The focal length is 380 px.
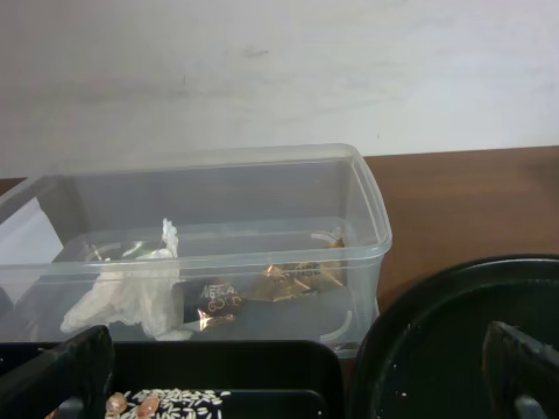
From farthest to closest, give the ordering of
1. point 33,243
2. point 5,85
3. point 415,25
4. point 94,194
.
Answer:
point 5,85
point 415,25
point 94,194
point 33,243

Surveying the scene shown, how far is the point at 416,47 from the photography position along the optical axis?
1.768 feet

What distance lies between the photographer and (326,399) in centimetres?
25.6

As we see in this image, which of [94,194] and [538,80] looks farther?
[538,80]

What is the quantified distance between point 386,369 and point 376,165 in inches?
14.90

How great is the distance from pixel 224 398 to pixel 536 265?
0.294 meters

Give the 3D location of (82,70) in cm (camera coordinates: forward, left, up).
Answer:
(56.5, 28.7, 20.3)

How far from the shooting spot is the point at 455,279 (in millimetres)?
329

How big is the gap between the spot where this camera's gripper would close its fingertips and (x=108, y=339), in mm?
47

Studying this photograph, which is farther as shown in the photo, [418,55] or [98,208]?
[418,55]

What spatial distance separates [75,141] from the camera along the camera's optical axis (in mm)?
621

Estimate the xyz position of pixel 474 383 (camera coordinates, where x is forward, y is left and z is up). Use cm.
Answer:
(25.7, -13.8, -12.3)

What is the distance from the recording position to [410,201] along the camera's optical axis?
488 millimetres

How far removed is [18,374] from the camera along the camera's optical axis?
0.071 meters

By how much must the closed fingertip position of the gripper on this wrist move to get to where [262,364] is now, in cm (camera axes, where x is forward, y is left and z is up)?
(16.6, 1.6, -7.3)

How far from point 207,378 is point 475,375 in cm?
19.2

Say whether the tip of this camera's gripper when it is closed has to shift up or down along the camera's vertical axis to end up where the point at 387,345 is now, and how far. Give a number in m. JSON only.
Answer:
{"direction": "down", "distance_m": 0.070}

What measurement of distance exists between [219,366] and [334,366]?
3.21 inches

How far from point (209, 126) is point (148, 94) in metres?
0.099

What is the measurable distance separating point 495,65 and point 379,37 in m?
0.185

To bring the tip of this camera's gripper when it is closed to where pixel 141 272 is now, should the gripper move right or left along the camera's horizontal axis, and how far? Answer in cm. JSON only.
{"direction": "left", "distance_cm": 9.2}

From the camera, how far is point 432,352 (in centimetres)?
28.2

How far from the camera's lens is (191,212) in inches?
16.98

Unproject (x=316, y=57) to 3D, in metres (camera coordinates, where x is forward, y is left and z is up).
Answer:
(0.550, -0.054, 0.222)

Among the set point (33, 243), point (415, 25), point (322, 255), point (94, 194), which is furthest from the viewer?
point (415, 25)

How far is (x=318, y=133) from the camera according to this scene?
0.607m

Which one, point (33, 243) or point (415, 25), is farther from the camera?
point (415, 25)
